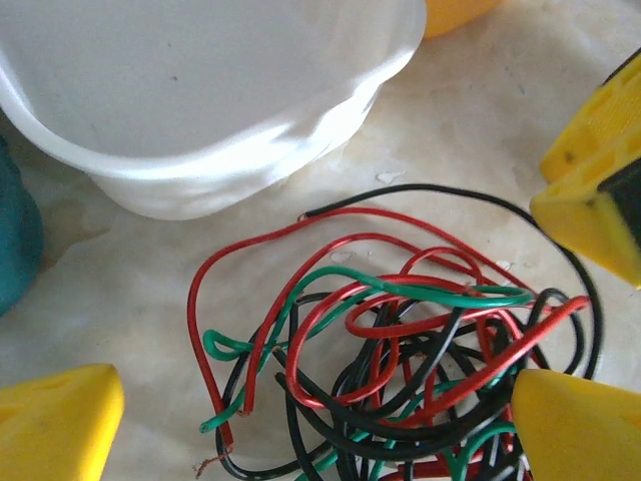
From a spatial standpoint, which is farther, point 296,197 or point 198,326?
point 296,197

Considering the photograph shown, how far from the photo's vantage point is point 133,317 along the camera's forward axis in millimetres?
162

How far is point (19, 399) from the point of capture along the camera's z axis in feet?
0.24

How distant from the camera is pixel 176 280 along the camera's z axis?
0.559 feet

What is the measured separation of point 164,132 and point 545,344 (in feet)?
0.68

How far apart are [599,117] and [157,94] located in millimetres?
192

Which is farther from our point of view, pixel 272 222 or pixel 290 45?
pixel 290 45

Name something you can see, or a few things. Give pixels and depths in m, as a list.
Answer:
- white tub (201, 100): 0.202 m

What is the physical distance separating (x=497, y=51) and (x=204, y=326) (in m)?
0.24

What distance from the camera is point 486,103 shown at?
232 millimetres

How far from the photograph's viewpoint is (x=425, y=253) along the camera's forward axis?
180 mm

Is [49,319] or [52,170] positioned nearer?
[49,319]

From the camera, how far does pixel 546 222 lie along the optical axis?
0.13 metres

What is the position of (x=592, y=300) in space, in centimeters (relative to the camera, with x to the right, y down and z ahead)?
(13.6, 2.7, 19.0)

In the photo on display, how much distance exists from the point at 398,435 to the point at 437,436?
0.01 metres

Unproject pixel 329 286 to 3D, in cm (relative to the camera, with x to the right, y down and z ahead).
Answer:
(0.7, 1.9, 17.8)

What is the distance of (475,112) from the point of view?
22.8 centimetres

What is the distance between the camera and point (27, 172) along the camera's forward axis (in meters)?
0.18
